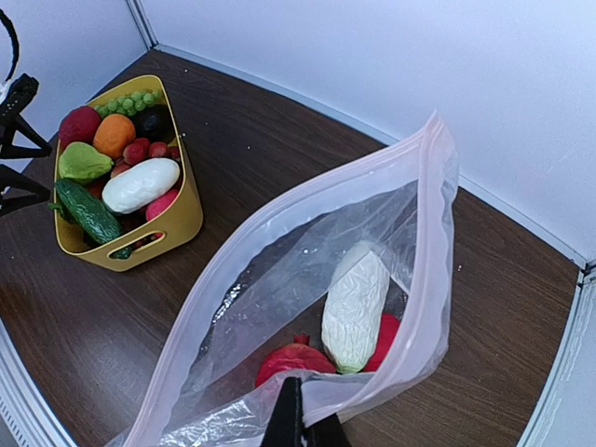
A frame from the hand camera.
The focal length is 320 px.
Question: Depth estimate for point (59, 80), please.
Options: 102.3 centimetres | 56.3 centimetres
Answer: 56.3 centimetres

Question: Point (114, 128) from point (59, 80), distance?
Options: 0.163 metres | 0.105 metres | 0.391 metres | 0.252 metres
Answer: 0.391 metres

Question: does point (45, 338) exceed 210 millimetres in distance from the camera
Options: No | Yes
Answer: Yes

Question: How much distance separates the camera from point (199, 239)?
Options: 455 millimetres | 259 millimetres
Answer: 455 millimetres

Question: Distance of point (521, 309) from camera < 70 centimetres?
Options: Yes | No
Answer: Yes

